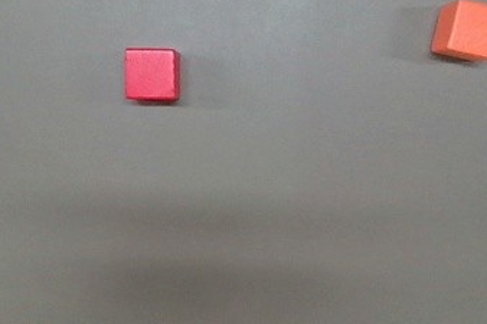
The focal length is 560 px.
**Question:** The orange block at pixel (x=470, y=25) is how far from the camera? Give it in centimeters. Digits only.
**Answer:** 52.3

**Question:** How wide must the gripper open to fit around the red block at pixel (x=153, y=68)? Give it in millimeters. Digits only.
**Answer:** 53

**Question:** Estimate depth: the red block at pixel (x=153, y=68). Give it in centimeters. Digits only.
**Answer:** 53.4

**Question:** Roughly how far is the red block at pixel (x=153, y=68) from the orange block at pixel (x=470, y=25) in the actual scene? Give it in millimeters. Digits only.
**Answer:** 302

